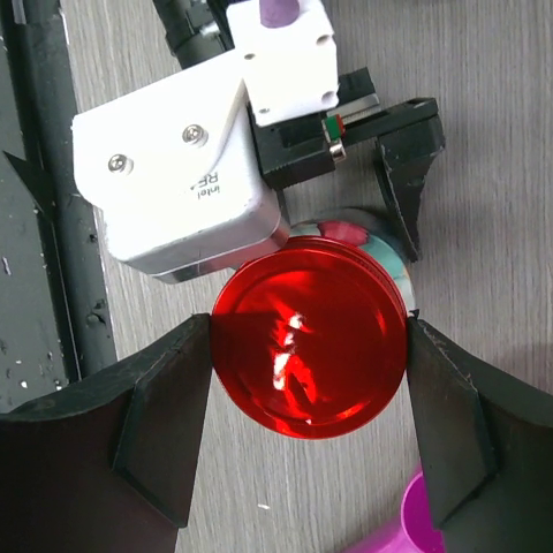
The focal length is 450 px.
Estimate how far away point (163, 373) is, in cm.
9.7
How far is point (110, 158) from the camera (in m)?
0.107
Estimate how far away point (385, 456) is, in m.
0.297
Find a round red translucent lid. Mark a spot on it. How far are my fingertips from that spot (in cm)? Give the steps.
Where the fingertips would meet: at (311, 330), depth ≈ 14.9 cm
Round red translucent lid: at (309, 342), depth ≈ 13.7 cm
Ahead = object depth − fingertip depth = 13.7 − 14.9 = -1.2 cm
Right of the fingertips ≈ 0.0 cm
Down from the fingertips ≈ 0.2 cm
Distance = √(ahead² + right² + down²) = √((-1.2)² + 0.0² + 0.2²) = 1.2 cm
